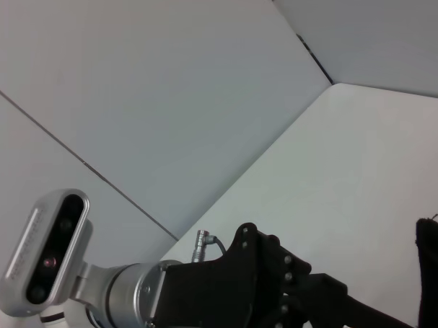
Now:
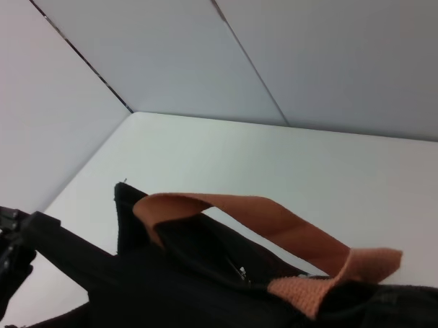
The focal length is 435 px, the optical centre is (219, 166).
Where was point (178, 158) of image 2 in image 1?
[396, 145]
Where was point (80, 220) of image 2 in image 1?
[273, 200]
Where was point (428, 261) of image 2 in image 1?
out of view
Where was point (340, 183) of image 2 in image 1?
out of view
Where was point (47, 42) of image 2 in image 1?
[255, 6]
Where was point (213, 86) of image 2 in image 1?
out of view
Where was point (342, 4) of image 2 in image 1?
out of view
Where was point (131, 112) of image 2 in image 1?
[332, 82]
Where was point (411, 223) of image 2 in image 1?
out of view
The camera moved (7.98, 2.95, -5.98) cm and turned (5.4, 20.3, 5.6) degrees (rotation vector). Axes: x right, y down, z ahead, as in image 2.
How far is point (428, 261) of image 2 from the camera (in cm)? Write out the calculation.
Same point in image 1: out of view, so can't triangulate
Estimated depth ~ 36.0 cm
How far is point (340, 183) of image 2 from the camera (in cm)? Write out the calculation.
Same point in image 1: out of view, so can't triangulate
Estimated depth ~ 46.5 cm
